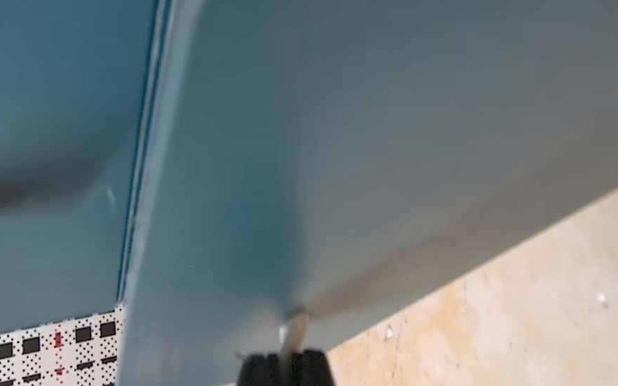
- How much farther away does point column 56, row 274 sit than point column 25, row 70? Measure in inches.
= 2.6
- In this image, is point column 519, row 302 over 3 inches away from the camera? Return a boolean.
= True
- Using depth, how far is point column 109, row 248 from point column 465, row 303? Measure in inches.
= 6.8
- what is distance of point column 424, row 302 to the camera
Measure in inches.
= 10.4
